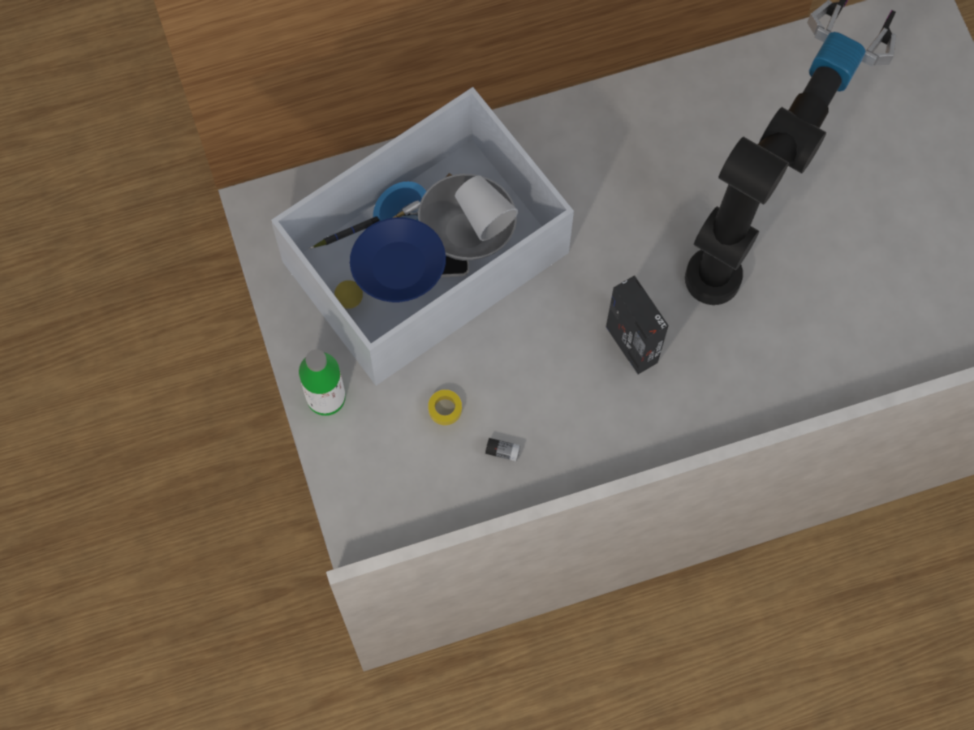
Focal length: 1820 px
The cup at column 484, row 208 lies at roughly 9.1 feet from the camera.
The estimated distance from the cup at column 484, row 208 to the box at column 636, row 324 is 1.0 feet.
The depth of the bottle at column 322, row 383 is 8.9 feet.
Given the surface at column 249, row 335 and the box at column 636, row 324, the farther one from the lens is the surface at column 249, row 335.
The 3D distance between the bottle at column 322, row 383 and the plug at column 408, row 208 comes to 1.0 feet.
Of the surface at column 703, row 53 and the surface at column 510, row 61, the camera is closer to the surface at column 703, row 53.
